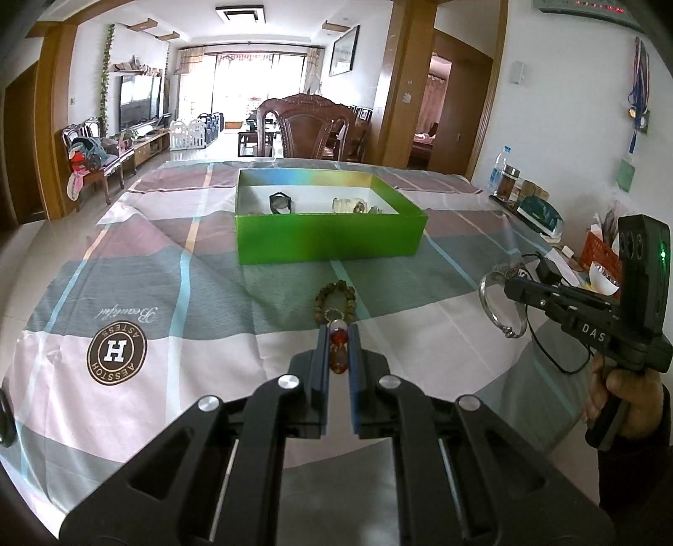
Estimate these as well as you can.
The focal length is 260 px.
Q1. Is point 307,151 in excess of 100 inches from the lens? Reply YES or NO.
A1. NO

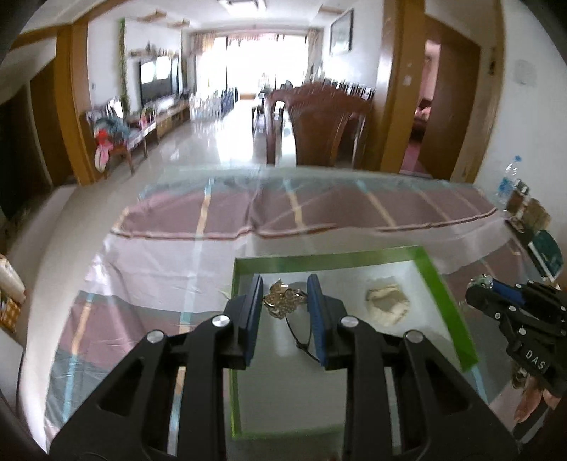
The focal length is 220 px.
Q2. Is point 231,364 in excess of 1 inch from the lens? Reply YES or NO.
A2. YES

